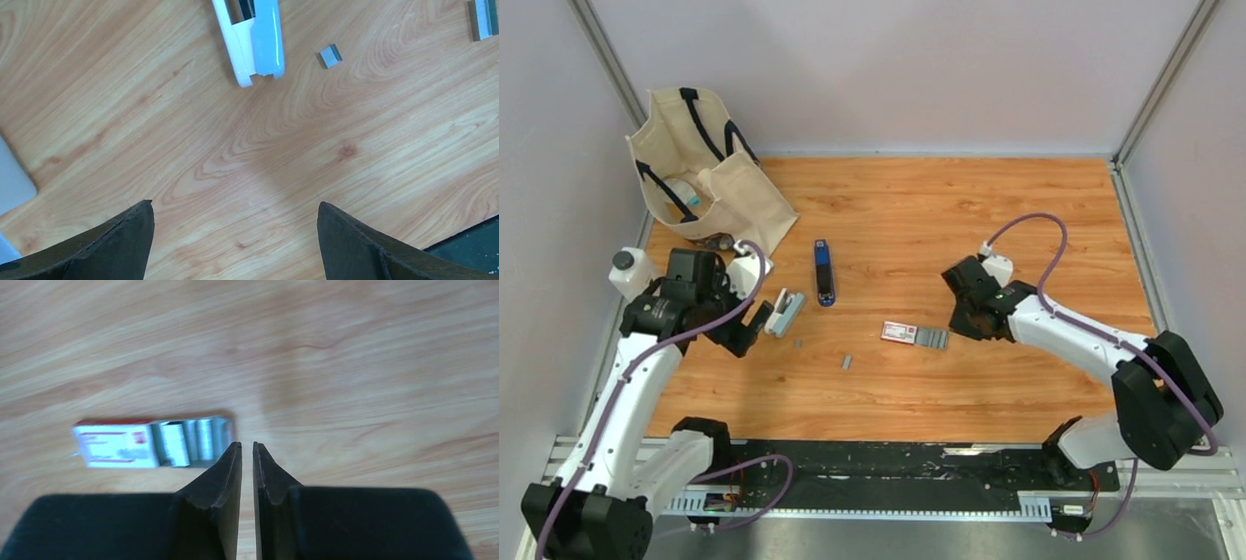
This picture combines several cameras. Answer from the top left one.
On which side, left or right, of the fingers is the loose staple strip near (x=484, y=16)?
Right

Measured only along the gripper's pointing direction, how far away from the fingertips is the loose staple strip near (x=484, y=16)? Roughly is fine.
About 14 cm

